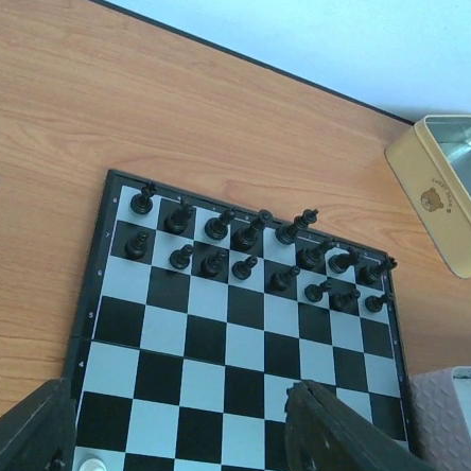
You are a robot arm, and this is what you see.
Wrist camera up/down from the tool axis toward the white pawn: down
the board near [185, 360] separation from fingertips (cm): 19.5
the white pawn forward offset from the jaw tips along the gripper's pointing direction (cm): 9.2
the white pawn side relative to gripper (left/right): left
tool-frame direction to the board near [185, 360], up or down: down
